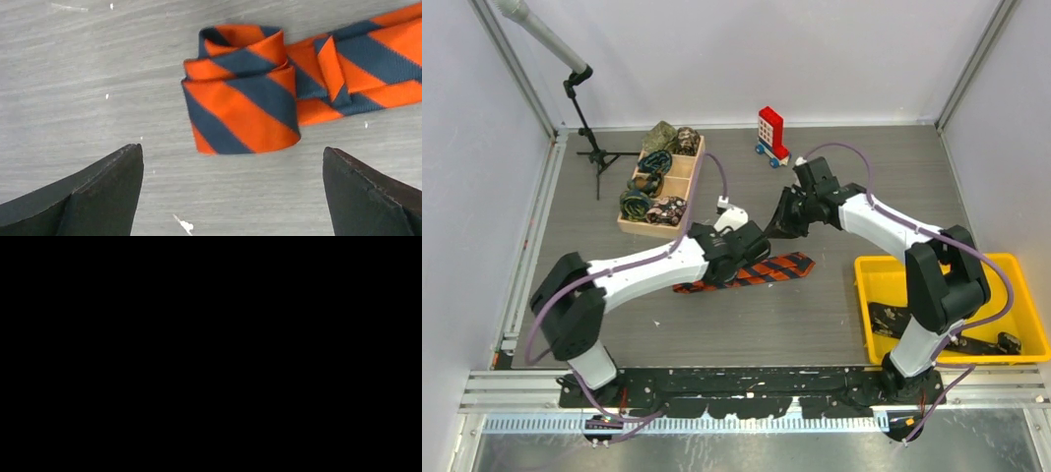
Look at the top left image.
Where is the small roll at (242,105) left-right relative to the gripper fingers, and how far? In centimeters, please. Return JSON. Positive means right.
Answer:
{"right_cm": 0.6}
I need the approach-axis distance from the fingertips to the small roll at (242,105). In centimeters, please. Return JSON.
Answer:
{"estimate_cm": 5.6}
